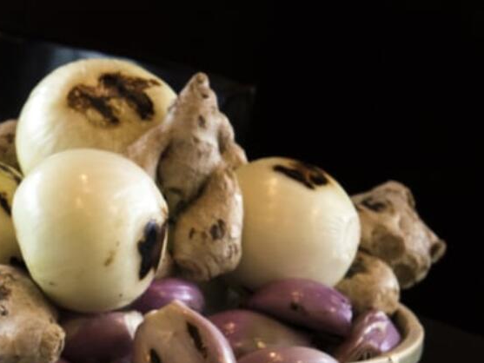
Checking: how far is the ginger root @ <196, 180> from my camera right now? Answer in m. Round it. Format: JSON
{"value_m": 1.2}
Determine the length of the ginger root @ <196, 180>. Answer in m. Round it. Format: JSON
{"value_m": 0.1}
